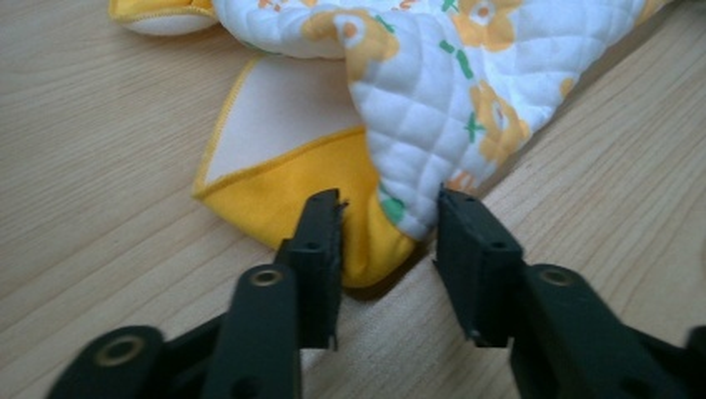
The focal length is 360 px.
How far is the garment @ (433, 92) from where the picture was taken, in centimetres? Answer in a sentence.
I'd estimate 8.5 centimetres.
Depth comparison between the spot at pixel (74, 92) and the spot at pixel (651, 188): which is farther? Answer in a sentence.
The more distant is the spot at pixel (74, 92).
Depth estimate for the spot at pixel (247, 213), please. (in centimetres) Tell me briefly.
Approximately 11.1 centimetres.
